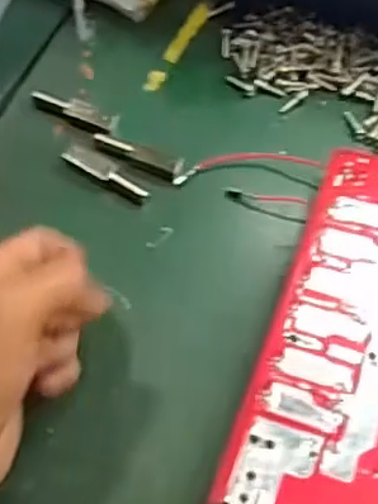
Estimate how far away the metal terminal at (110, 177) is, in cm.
41.0
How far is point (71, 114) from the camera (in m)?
0.420
